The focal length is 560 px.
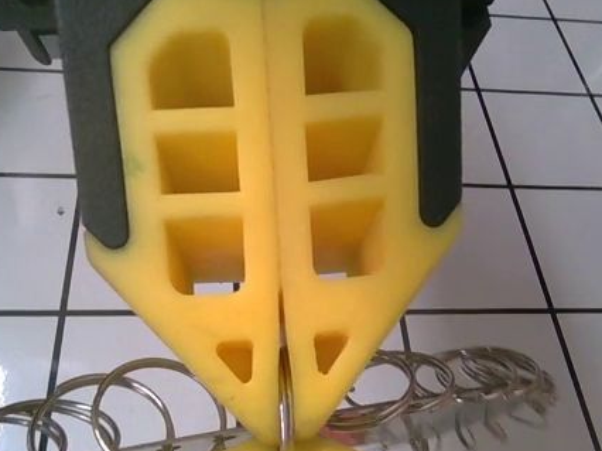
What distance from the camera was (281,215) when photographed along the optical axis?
0.241ft

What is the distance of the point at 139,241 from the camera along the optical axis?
2.82 inches

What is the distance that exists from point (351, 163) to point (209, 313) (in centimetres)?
3.0

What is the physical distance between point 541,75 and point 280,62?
0.479 meters

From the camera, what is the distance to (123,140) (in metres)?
0.071

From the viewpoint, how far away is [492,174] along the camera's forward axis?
0.418m

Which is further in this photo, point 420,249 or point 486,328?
point 486,328

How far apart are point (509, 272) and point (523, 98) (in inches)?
6.87

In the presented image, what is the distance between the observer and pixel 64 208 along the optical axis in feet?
1.143

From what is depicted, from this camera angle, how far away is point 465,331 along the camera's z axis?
34.1cm

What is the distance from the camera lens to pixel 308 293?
7.4 cm

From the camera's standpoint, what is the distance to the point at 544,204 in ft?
1.342

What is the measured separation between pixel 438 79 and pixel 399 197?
0.016m

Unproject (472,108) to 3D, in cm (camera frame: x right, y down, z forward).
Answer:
(13.6, -9.2, 45.6)

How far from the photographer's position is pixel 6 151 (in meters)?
0.367

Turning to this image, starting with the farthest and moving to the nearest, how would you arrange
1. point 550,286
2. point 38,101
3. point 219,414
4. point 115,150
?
point 38,101, point 550,286, point 219,414, point 115,150

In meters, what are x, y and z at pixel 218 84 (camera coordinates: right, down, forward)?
(-0.012, -0.020, 0.079)

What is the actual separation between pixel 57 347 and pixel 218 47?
0.270 metres

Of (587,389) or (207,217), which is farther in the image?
(587,389)

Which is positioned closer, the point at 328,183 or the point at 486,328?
the point at 328,183

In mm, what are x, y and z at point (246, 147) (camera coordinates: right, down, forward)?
(-7, -10, 72)

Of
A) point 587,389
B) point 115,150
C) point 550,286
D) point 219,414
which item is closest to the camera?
point 115,150

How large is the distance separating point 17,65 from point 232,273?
400mm
